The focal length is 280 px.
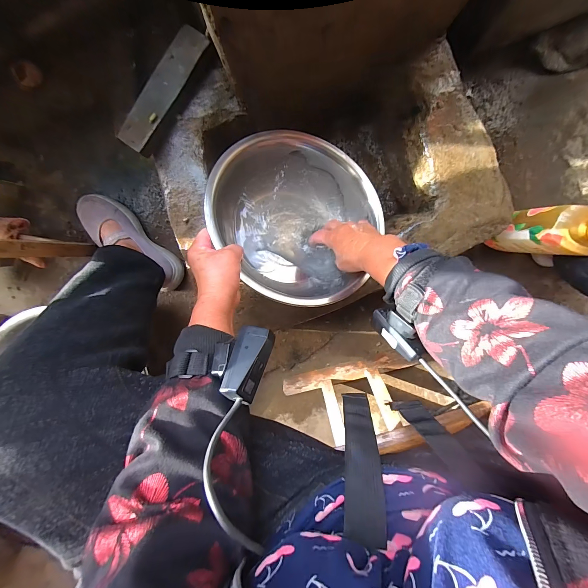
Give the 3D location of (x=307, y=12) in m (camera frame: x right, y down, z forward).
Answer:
(0.015, -0.309, 0.308)

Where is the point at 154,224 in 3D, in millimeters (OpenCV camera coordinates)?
(-305, -152, 614)

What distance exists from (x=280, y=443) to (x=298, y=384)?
1.068 feet

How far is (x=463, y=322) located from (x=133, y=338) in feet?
1.23

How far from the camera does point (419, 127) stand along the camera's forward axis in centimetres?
46.8

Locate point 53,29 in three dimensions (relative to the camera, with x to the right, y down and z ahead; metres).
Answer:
(-0.472, -0.518, 0.550)

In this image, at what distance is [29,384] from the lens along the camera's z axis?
23.1cm

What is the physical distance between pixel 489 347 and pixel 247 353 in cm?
19.6

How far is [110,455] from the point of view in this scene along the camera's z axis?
0.23 meters

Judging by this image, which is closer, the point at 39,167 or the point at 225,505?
the point at 225,505

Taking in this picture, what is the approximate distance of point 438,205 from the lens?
0.47 metres

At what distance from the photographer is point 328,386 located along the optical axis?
61.4 centimetres

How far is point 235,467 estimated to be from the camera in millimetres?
237

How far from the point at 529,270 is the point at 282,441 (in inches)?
26.58

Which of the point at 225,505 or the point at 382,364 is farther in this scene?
the point at 382,364

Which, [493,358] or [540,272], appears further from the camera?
[540,272]

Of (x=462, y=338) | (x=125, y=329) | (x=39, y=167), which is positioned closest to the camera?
(x=462, y=338)

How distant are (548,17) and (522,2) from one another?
0.344 ft

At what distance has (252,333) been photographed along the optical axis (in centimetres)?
27.1

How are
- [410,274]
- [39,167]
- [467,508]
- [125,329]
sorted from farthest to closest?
[39,167]
[125,329]
[410,274]
[467,508]

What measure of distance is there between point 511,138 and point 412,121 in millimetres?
281

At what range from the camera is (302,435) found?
347 millimetres

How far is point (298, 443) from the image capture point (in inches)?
12.69
